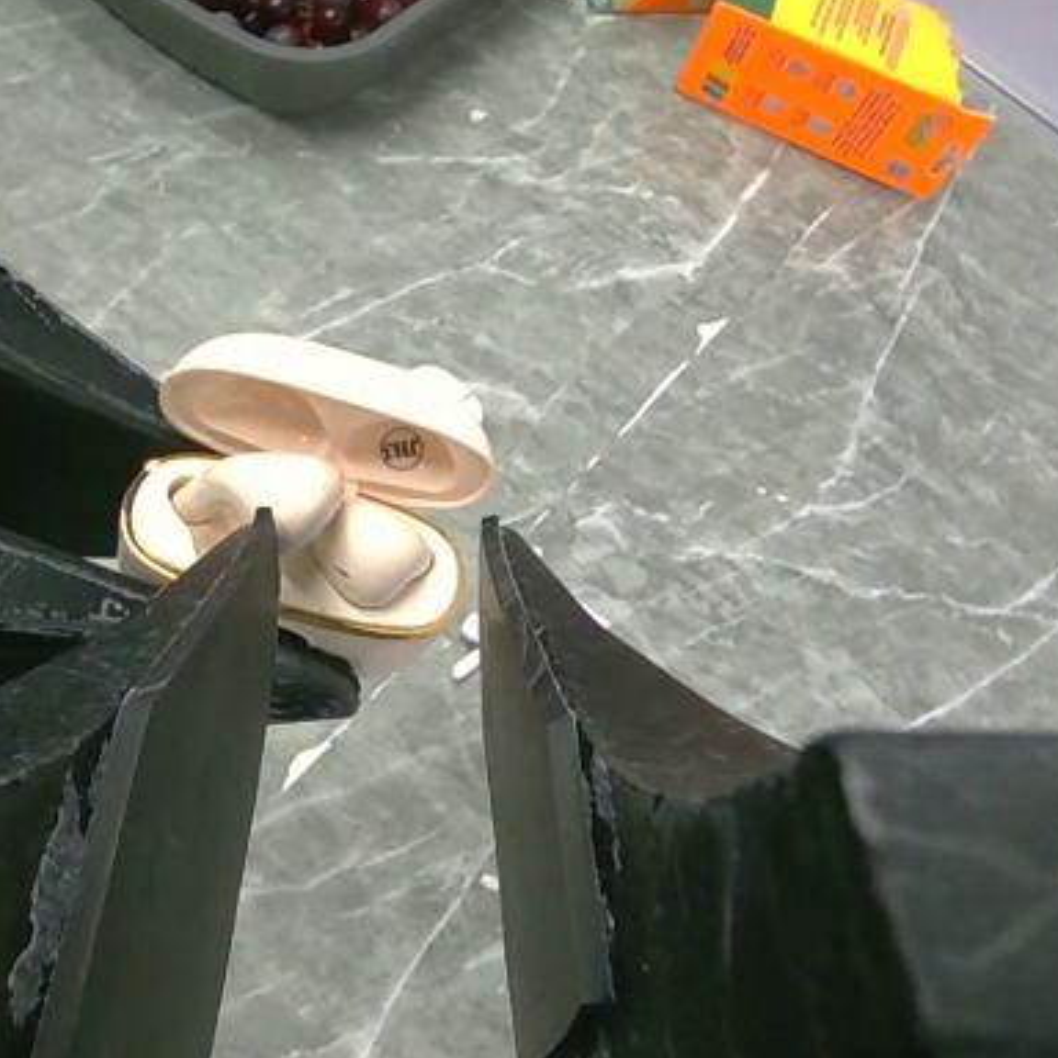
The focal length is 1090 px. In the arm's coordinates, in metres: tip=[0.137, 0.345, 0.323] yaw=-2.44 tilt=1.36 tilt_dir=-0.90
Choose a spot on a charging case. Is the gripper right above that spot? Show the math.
Charging case: pixel (406, 439)
Spot straight below the gripper: (366, 577)
Offset right in the image ≈ 0.006 m
Offset up in the image ≈ 0.022 m
Image right, in the arm's axes = (cos(yaw), sin(yaw)) = (cos(-2.44), sin(-2.44)) = (-0.764, -0.645)
Image up, in the arm's axes = (-sin(yaw), cos(yaw)) = (0.645, -0.764)
Move = offset right · image right + offset up · image up = 0.006 · (-0.764, -0.645) + 0.022 · (0.645, -0.764) = (0.010, -0.021) m
New position = tip + move = (0.137, 0.345) + (0.010, -0.021) = (0.147, 0.324) m
Distance to move = √(0.010² + (-0.021)²) = 0.023 m
Lined up (within 0.02 m)? 0.023 ≥ 0.02, so no
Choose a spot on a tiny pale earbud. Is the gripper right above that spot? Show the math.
Tiny pale earbud: pixel (301, 491)
Spot straight below the gripper: (366, 577)
Offset right in the image ≈ -0.010 m
Offset up in the image ≈ 0.008 m
Image right, in the arm's axes = (cos(yaw), sin(yaw)) = (cos(-2.44), sin(-2.44)) = (-0.764, -0.645)
Image up, in the arm's axes = (-sin(yaw), cos(yaw)) = (0.645, -0.764)
Move = offset right · image right + offset up · image up = -0.010 · (-0.764, -0.645) + 0.008 · (0.645, -0.764) = (0.013, 0.000) m
New position = tip + move = (0.137, 0.345) + (0.013, 0.000) = (0.150, 0.345) m
Distance to move = √(0.013² + 0.000²) = 0.013 m
Lined up (within 0.02 m)? 0.013 < 0.02, so yes
